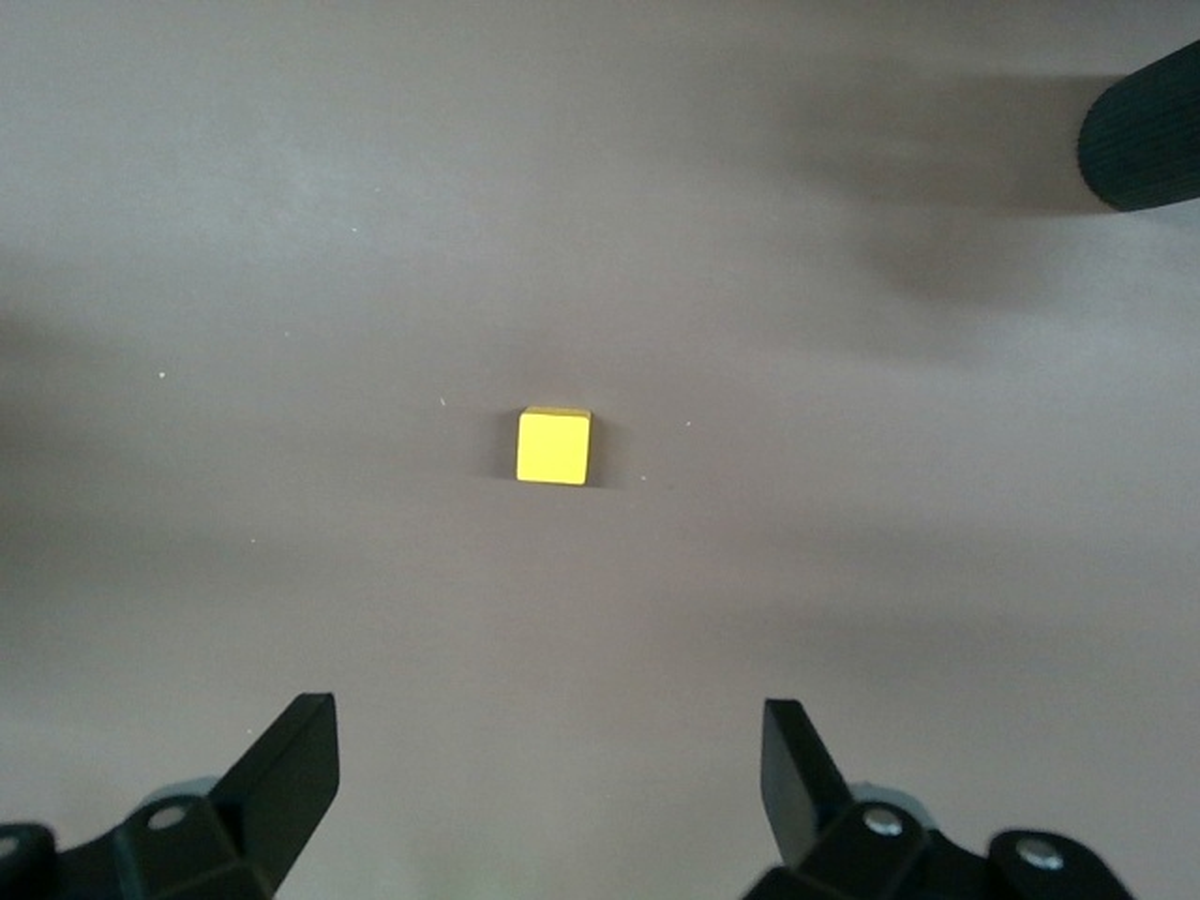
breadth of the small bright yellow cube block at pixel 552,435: 50mm
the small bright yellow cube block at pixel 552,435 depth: 521mm
